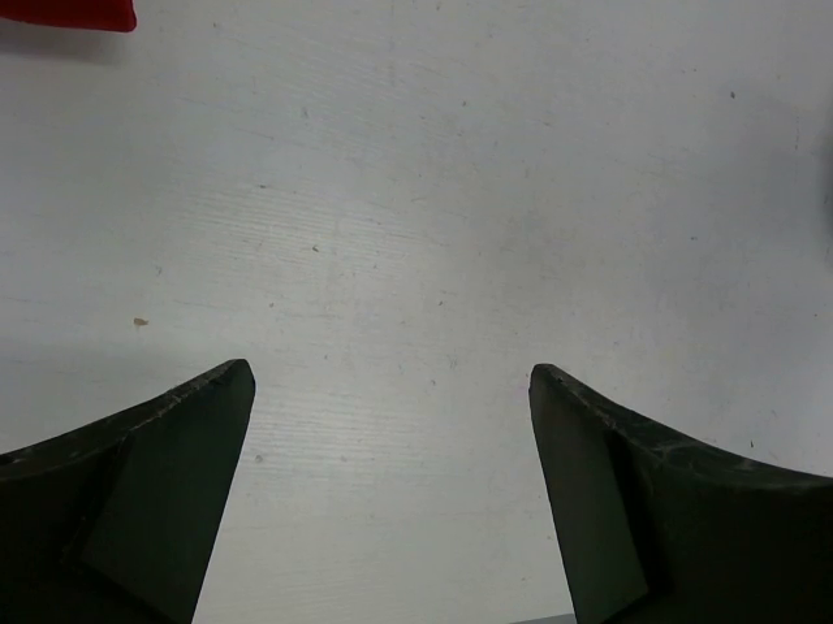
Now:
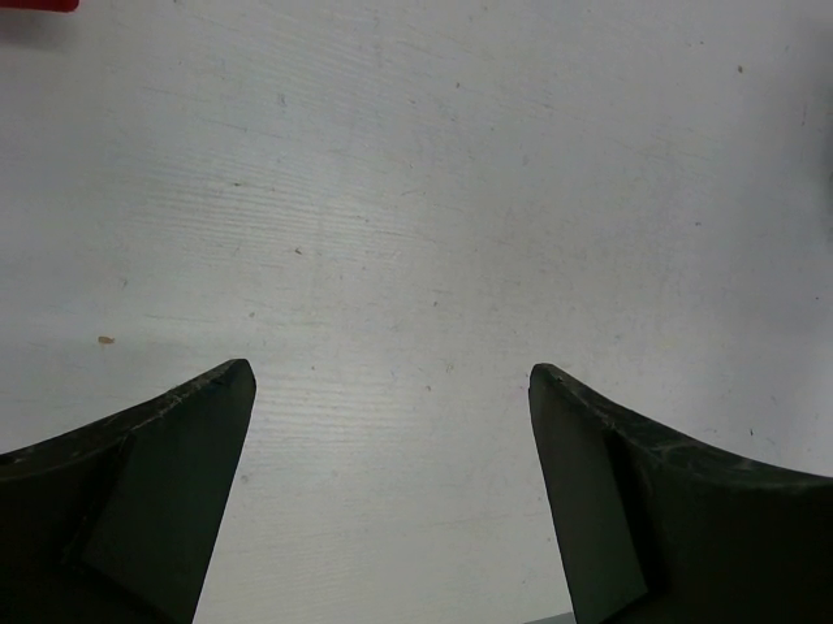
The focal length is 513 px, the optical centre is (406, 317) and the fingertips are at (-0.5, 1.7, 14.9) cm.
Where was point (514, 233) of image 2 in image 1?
[516, 240]
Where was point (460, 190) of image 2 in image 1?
[465, 198]
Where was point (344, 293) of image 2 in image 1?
[356, 289]
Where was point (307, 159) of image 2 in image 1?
[326, 166]
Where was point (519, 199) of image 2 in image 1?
[521, 209]
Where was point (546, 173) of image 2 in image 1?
[546, 185]
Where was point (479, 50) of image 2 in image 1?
[484, 72]
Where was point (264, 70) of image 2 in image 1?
[290, 87]
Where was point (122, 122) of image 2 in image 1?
[164, 129]
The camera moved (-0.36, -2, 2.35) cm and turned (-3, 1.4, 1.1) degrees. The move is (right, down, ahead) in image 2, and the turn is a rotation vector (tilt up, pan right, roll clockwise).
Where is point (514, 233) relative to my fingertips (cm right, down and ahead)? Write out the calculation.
Same point in image 1: (516, 240)
Lens distortion: small
Without the rotation = (516, 240) rotated by (3, -1.4, -1.1) degrees = (502, 211)
Disparity in y = 211 - 233 = -22 px
Pixels from centre = 211 - 317 = -106 px
Depth = (focal length × move down - pixels from centre × move ahead) / disparity = (513 × (-2) - (-106) × 2.35) / (-22) = (-1026 - (-249.1)) / (-22) = -776.9 / (-22) = 35.3 cm
Right of the camera = (x - centre x) × depth / focal length = (514 - 406) × 35.3 / 513 = 7.4 cm
Down from the camera = (y - centre y) × depth / focal length = (233 - 317) × 35.3 / 513 = -5.8 cm
Offset = (right, down, depth) - fingertips = (7.4, -5.8, 35.3) - (-0.5, 1.7, 14.9) = (7.9, -7.5, 20.4) cm
Would closing now pinch that exact spot? no
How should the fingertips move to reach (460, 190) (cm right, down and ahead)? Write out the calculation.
Same point in image 1: (465, 198)
Lens distortion: small
Without the rotation = (465, 198) rotated by (3, -1.4, -1.1) degrees = (450, 169)
Disparity in y = 169 - 190 = -21 px
Pixels from centre = 169 - 317 = -148 px
Depth = (focal length × move down - pixels from centre × move ahead) / disparity = (513 × (-2) - (-148) × 2.35) / (-21) = (-1026 - (-347.8)) / (-21) = -678.2 / (-21) = 32.3 cm
Right of the camera = (x - centre x) × depth / focal length = (460 - 406) × 32.3 / 513 = 3.4 cm
Down from the camera = (y - centre y) × depth / focal length = (190 - 317) × 32.3 / 513 = -8.0 cm
Offset = (right, down, depth) - fingertips = (3.4, -8.0, 32.3) - (-0.5, 1.7, 14.9) = (3.9, -9.7, 17.4) cm
Would closing now pinch that exact spot? no
